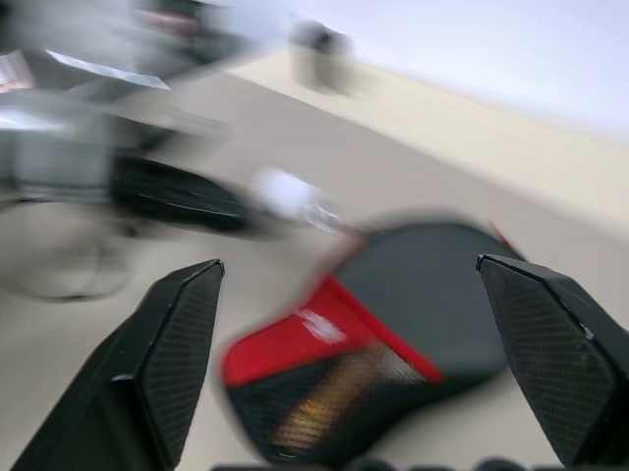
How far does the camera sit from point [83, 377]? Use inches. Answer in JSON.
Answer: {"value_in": 2.4}
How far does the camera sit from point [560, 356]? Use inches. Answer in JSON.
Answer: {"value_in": 2.8}
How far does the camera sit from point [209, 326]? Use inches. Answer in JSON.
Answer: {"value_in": 3.7}
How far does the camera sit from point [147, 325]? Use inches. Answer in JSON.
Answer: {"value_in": 2.7}
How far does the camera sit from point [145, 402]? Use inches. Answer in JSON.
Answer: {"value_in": 2.4}
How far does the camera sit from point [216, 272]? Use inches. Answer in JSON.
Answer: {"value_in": 4.0}
